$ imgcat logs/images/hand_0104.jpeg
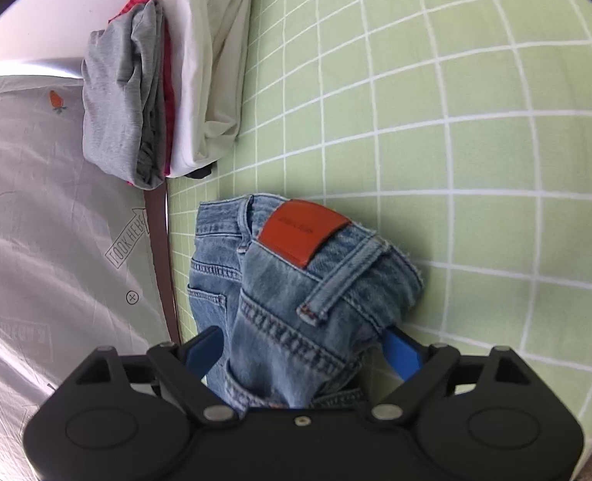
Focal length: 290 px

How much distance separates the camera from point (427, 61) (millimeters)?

110 millimetres

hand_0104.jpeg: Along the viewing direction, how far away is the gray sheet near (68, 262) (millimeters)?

406 millimetres

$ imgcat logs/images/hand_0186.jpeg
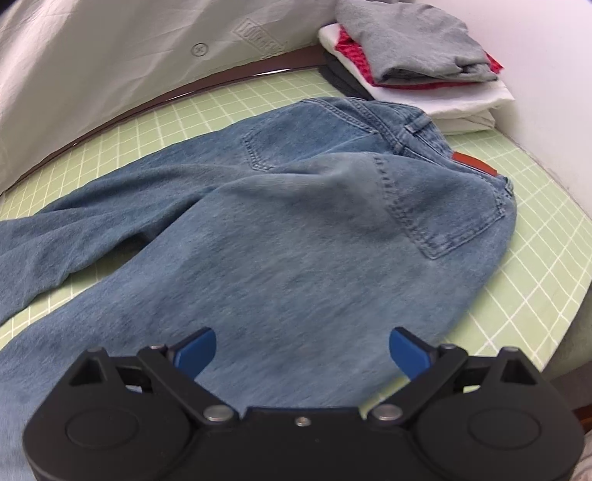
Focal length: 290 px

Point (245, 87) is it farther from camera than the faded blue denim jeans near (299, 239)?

yes

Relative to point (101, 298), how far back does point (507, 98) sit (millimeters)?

160 millimetres

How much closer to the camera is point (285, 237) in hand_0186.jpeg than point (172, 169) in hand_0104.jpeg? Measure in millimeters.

74 millimetres

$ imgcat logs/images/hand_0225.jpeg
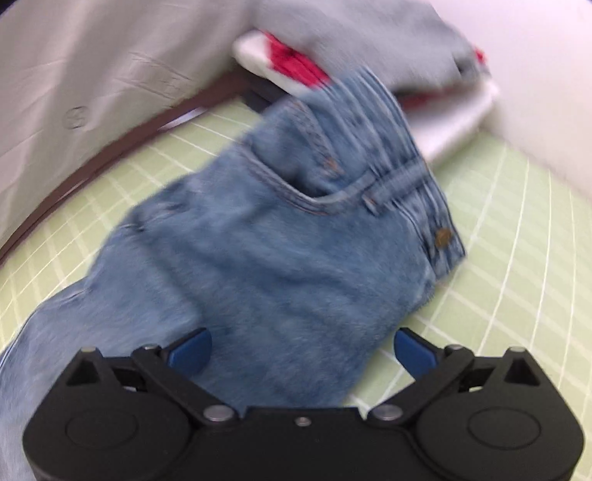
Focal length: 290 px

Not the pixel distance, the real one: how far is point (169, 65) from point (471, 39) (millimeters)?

458 millimetres

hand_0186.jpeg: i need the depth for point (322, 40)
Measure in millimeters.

479 millimetres

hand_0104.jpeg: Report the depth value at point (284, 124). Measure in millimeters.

205 millimetres

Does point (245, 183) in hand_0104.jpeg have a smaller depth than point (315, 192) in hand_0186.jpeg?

no

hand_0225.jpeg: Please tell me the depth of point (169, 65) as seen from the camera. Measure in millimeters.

297 millimetres

